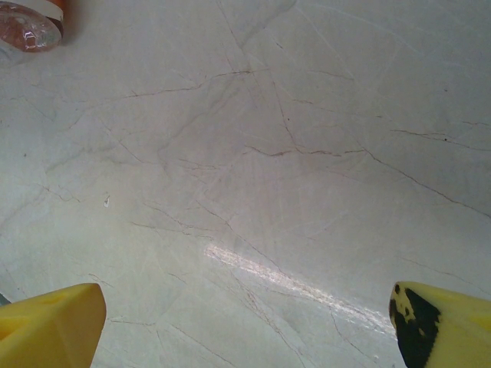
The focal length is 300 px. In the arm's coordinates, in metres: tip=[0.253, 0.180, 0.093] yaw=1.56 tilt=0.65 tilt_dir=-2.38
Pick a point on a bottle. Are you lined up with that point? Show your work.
Bottle: at (31, 23)
Where the gripper would land, going straight down: (316, 245)
Error right in the picture ≈ -0.213 m
Error up in the picture ≈ 0.163 m
Picture right, in the arm's axes = (cos(yaw), sin(yaw)) = (cos(1.56), sin(1.56)) = (0.011, 1.000)
Picture up, in the arm's axes = (-sin(yaw), cos(yaw)) = (-1.000, 0.011)
Move = error right * picture right + error up * picture up = -0.213 * (0.011, 1.000) + 0.163 * (-1.000, 0.011) = (-0.165, -0.211) m
Target = tip + move = (0.253, 0.180) + (-0.165, -0.211) = (0.088, -0.031) m
Distance to move = sqrt((-0.165)^2 + (-0.211)^2) = 0.268 m
Lined up (within 0.02 m)? 0.268 >= 0.02, so no
